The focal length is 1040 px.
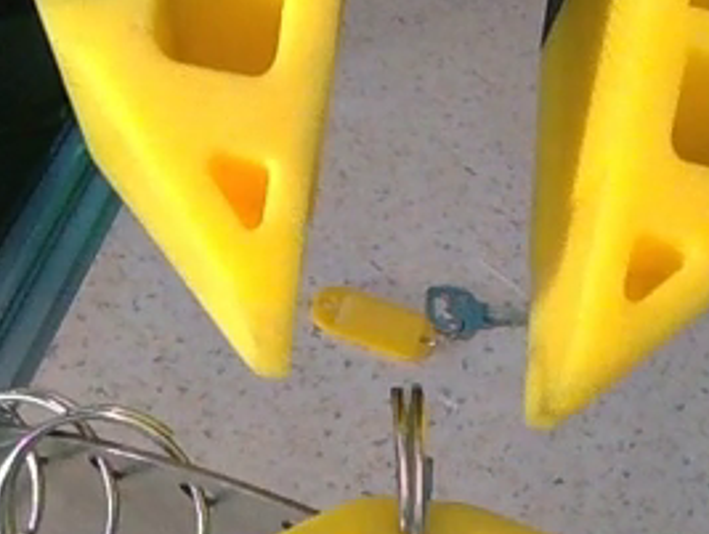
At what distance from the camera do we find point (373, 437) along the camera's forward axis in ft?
1.198

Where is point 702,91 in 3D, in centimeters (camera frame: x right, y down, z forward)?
(3.1, -1.6, 9.1)

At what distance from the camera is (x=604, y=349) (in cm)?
8.8

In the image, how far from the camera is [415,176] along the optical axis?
1.503 feet

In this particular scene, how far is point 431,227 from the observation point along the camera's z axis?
1.440ft

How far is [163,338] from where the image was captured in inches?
14.85

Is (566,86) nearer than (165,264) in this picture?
Yes

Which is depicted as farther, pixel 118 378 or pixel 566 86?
pixel 118 378

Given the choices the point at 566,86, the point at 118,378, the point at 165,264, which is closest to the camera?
the point at 566,86

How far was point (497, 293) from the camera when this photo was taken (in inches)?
16.57

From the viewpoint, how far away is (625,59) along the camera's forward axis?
0.087 meters

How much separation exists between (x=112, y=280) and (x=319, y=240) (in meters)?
0.083

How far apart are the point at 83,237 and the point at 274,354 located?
1.082 feet

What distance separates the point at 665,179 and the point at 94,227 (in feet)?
1.128

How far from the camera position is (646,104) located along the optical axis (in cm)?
8.7

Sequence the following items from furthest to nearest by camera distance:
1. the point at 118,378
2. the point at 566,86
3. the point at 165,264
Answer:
1. the point at 165,264
2. the point at 118,378
3. the point at 566,86

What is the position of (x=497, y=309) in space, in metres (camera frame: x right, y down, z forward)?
(0.057, 0.016, 0.414)

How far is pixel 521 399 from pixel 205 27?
0.312 metres

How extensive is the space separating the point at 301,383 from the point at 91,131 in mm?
289

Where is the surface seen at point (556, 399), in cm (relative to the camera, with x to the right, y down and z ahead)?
(1.8, 1.1, 9.2)

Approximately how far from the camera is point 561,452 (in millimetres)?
374

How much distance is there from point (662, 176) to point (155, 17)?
0.045m
